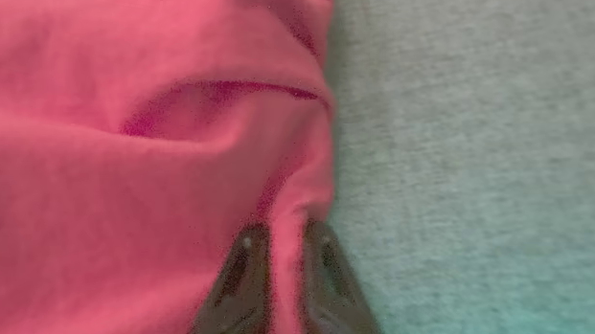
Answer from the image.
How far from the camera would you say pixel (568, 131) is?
about 3.9in

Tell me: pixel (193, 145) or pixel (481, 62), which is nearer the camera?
pixel (193, 145)

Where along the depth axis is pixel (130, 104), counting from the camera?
about 3.7in

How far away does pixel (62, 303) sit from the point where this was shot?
about 3.4in

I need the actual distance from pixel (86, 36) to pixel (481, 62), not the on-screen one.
about 3.5in

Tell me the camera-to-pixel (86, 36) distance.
about 3.8in

